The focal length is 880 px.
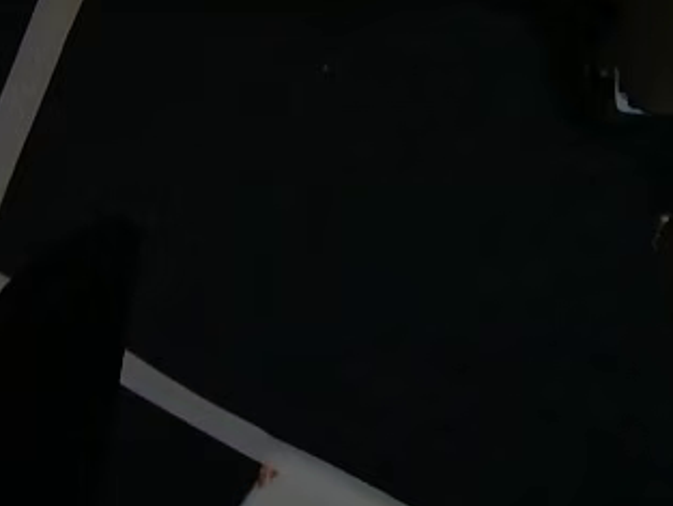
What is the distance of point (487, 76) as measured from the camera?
0.621 metres

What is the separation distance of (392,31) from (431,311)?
22.6 cm

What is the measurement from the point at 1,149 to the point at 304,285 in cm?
26.8

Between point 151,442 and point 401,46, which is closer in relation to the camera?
point 401,46

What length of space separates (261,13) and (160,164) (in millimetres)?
146

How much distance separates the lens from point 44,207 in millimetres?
721

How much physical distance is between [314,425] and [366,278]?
150 millimetres

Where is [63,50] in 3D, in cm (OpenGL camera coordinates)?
(-20.9, 15.5, -66.1)

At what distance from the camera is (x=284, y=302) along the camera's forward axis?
0.720 metres

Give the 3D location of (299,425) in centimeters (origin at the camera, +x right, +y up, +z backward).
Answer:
(-3.0, -14.5, -77.4)

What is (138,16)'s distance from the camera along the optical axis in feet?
2.101

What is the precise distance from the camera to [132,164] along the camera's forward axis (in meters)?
0.689

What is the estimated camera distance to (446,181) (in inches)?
25.88

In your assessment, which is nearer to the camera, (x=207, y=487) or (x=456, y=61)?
(x=456, y=61)

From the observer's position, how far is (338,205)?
26.66 inches

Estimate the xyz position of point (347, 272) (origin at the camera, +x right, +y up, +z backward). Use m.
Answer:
(0.009, -0.014, -0.700)

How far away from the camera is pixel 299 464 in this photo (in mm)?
797

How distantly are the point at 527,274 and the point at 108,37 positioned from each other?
1.207ft

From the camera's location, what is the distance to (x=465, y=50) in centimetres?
61.6

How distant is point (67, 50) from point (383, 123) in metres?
0.249
